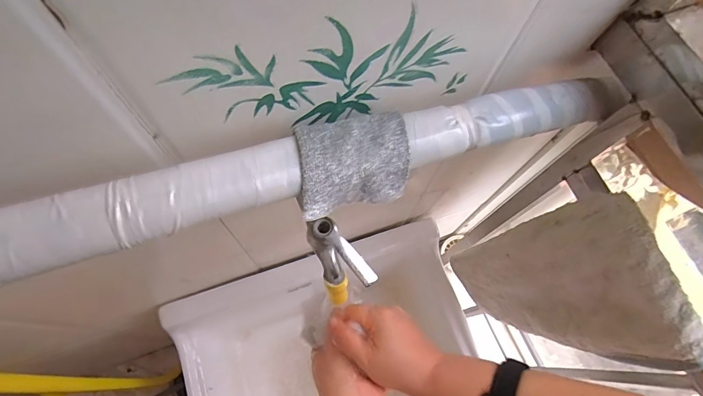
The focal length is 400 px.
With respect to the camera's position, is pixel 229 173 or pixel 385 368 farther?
pixel 385 368

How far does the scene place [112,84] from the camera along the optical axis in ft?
0.74

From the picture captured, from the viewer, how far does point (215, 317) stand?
90.0 centimetres

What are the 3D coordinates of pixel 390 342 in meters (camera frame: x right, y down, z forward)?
(0.038, 0.140, 0.382)

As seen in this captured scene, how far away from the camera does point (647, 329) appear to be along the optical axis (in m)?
0.43

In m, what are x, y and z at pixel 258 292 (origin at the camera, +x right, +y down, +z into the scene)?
(-0.225, 0.227, 0.951)

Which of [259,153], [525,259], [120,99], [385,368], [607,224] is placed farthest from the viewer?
[525,259]

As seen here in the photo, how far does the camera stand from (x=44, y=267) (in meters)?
0.23

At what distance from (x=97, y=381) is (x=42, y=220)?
1.693 feet

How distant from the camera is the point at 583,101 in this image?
15.03 inches

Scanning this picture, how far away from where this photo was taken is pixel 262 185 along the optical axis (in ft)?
0.89

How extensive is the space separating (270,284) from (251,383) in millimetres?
228

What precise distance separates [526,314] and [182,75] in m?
0.61

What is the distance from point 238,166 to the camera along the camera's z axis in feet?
0.87

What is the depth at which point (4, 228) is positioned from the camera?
22.2 cm

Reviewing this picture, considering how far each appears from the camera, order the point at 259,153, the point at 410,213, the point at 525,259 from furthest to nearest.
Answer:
1. the point at 410,213
2. the point at 525,259
3. the point at 259,153

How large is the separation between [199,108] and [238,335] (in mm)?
773

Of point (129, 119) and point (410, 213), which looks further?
point (410, 213)

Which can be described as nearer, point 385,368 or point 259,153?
point 259,153

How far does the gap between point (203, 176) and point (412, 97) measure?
222 mm

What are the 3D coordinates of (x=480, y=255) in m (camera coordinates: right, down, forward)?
(0.220, 0.097, 0.675)

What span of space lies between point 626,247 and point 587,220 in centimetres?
4.6

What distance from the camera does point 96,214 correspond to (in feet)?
0.77
